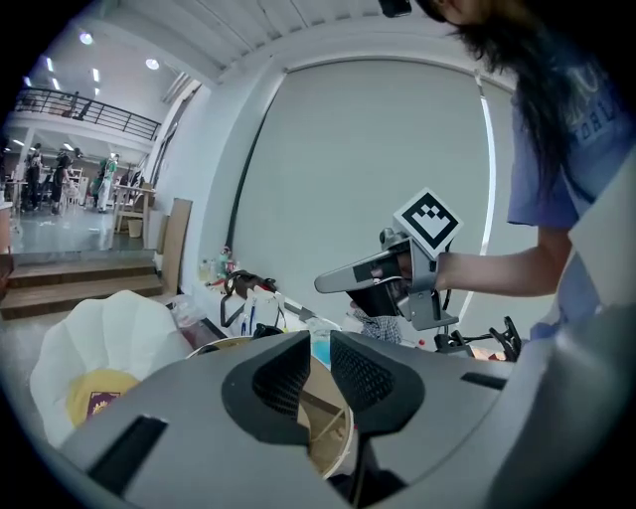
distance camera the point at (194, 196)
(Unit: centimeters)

around 105.2 centimeters

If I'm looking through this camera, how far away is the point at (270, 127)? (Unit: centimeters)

around 100.6 centimeters

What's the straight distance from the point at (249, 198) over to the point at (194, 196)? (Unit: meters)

around 0.558 meters

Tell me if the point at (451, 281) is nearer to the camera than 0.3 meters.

yes

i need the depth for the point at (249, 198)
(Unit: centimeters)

around 110.2 centimeters

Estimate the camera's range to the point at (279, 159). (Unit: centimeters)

around 97.2 centimeters

